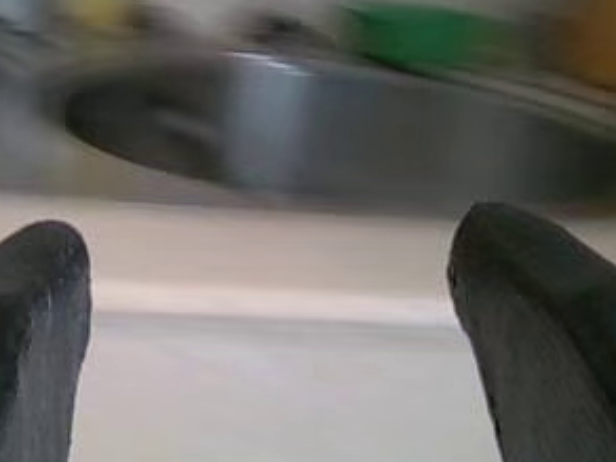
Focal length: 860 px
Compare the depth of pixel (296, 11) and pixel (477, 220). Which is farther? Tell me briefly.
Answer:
I think pixel (296, 11).
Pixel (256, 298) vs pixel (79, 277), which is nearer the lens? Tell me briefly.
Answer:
Looks like pixel (79, 277).
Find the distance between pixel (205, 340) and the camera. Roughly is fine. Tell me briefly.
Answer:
256 mm or so.
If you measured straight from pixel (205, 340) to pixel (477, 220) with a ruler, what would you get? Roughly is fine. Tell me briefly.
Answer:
Looks like 166 mm.
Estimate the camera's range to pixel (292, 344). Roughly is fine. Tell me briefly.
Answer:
262 mm from the camera.
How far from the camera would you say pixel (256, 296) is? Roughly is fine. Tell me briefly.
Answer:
Maybe 254 mm.
